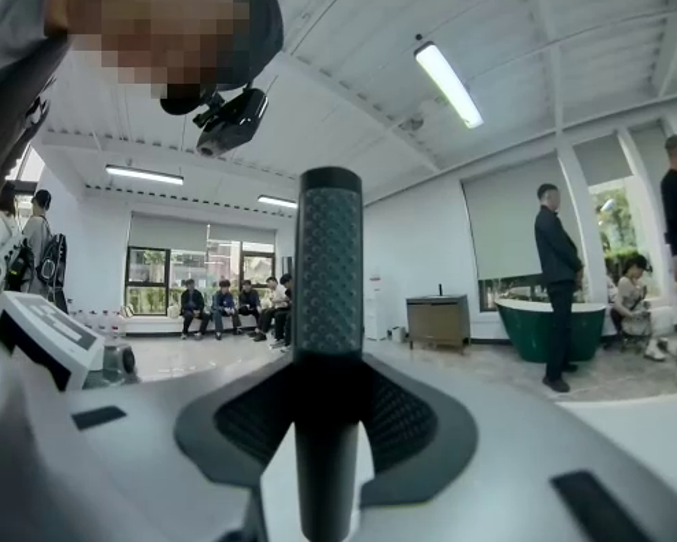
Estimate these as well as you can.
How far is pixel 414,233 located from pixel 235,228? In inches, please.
156.7in
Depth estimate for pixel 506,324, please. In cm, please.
196.3cm
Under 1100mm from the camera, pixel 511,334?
nope
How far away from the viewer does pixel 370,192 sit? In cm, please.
390.5cm
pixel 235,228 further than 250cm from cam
yep
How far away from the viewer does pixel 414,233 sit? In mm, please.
3465mm
